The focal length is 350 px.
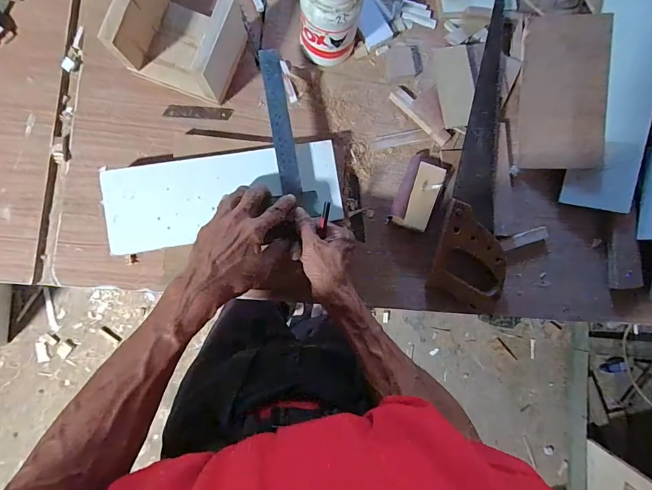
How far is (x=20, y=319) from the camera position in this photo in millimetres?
1195

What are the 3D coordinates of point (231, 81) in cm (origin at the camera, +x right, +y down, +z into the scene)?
(-13.6, -23.9, 50.7)

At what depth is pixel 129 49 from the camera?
1.470 feet

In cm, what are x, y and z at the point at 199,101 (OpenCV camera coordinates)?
(-18.1, -20.8, 50.4)

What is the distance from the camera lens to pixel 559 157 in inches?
19.97

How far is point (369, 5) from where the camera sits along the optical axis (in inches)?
20.13

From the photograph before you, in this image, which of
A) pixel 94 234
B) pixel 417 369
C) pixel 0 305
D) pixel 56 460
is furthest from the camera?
pixel 0 305

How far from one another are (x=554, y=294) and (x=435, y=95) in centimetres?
35.4

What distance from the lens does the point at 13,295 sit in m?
1.178

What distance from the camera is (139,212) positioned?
45.8cm

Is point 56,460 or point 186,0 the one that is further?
point 186,0

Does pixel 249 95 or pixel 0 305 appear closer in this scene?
pixel 249 95

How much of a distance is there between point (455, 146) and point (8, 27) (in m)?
0.652

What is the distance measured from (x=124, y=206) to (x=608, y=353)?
5.443ft

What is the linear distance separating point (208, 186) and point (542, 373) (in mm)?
1394

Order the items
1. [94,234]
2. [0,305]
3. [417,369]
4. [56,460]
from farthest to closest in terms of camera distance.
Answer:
[0,305]
[94,234]
[417,369]
[56,460]

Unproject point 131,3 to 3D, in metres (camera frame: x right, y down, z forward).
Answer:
(-0.233, -0.290, 0.420)

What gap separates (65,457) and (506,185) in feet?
1.919

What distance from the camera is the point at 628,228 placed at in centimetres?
52.0

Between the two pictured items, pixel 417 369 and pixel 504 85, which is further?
pixel 504 85

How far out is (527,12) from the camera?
52.5cm

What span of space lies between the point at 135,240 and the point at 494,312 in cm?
50.3

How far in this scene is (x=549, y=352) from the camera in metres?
1.289
